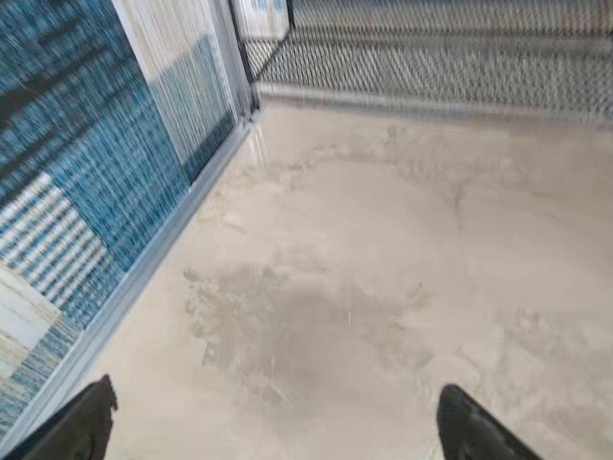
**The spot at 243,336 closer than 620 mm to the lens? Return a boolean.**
True

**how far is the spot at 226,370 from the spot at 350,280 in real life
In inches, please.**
About 4.7 in

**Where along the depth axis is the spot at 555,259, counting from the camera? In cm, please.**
About 28.2 cm

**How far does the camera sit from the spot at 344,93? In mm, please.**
About 449 mm

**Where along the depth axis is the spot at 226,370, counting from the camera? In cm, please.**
About 24.7 cm

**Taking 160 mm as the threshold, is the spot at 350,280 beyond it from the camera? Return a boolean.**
True

